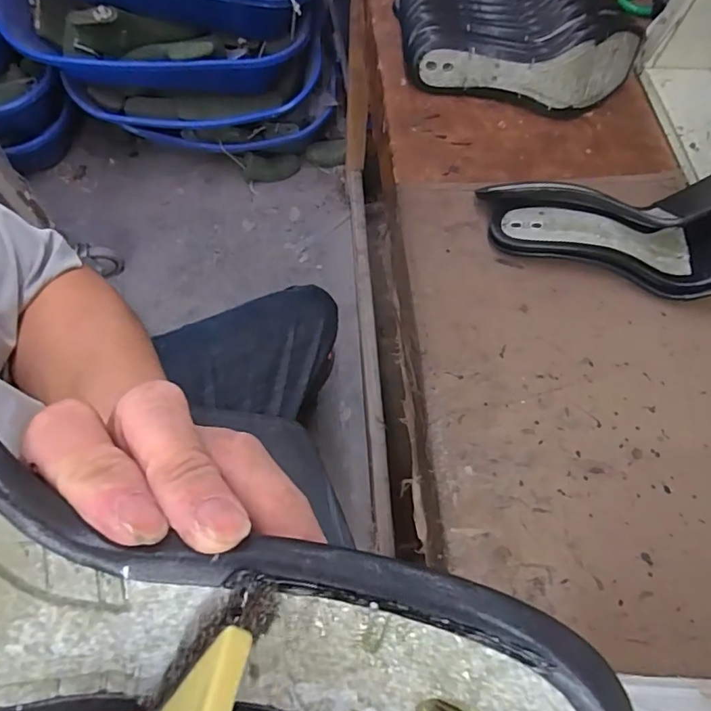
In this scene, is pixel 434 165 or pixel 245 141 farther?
pixel 245 141

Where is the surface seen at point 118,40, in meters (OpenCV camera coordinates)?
(-0.472, -0.629, 0.972)

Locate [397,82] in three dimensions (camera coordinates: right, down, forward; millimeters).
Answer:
(46, -298, 525)

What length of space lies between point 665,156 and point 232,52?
0.922 m

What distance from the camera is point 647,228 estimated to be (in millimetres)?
439

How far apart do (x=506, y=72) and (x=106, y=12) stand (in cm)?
83.5

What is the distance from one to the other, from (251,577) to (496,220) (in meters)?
0.394

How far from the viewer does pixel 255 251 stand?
1269mm

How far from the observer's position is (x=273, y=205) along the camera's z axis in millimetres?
1294

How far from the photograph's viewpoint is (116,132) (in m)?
1.361

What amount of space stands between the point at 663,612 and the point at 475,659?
1.020 ft

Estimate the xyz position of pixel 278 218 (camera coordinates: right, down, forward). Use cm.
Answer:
(-19.8, -35.9, 128.4)

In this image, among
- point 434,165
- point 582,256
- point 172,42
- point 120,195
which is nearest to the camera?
point 582,256

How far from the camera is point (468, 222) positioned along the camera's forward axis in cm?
46.1

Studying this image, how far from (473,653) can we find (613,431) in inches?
12.85

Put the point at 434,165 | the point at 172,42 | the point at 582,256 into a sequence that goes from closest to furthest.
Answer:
the point at 582,256 → the point at 434,165 → the point at 172,42

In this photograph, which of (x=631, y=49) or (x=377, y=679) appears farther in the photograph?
(x=631, y=49)

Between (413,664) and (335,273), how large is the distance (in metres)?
1.155

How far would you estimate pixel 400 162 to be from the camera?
1.609 ft

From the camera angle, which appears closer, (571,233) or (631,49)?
(571,233)

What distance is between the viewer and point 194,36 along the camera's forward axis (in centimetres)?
99.8

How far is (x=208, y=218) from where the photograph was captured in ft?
4.273

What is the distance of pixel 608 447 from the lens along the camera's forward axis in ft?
1.275
